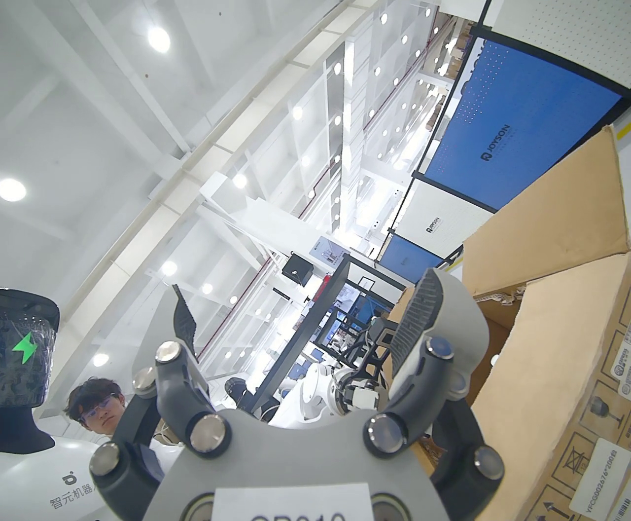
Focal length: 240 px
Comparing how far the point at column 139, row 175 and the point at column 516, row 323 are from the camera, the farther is the point at column 139, row 175.
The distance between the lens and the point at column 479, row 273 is 15.1 in.
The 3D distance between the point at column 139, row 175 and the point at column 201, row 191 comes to 43.7 in.
